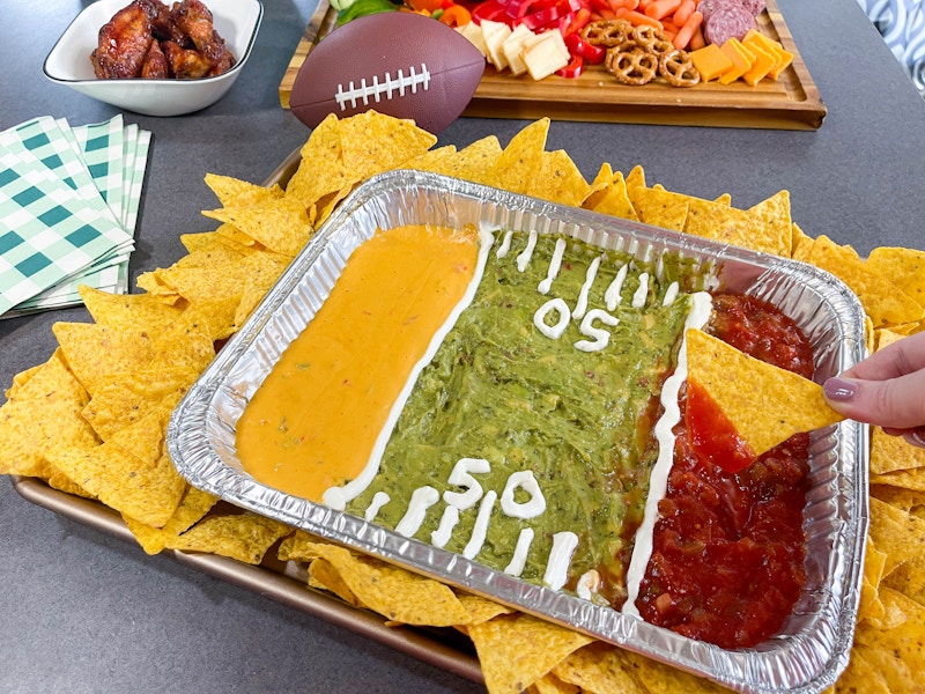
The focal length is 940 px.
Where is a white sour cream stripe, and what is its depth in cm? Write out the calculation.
Location: (663, 453)
Endpoints: (626, 613), (700, 292)
Size in the image = √((700 − 626)² + (613 − 292)²) = 329 px
True size ≈ 15.5 cm
Depth = focal length × true size ÷ size in the image = 940 × 15.5 ÷ 329 = 44.3 cm
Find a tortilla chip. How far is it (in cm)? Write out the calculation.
Location: (394, 590)
Endpoints: (310, 549), (466, 622)
Size in the image = √((466 − 310)² + (622 − 549)²) = 172 px
True size ≈ 7.2 cm
Depth = focal length × true size ÷ size in the image = 940 × 7.2 ÷ 172 = 39.3 cm
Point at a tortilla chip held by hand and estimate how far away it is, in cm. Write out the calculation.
Location: (745, 403)
Endpoints: (687, 382), (838, 421)
Size in the image = √((838 − 687)² + (421 − 382)²) = 156 px
True size ≈ 7.1 cm
Depth = focal length × true size ÷ size in the image = 940 × 7.1 ÷ 156 = 42.8 cm
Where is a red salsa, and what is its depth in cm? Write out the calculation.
Location: (733, 514)
Endpoints: (712, 642), (771, 305)
Size in the image = √((771 − 712)² + (642 − 305)²) = 342 px
True size ≈ 15.2 cm
Depth = focal length × true size ÷ size in the image = 940 × 15.2 ÷ 342 = 41.8 cm
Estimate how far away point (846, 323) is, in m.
0.478
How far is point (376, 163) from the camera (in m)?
0.578
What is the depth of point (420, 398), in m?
0.477
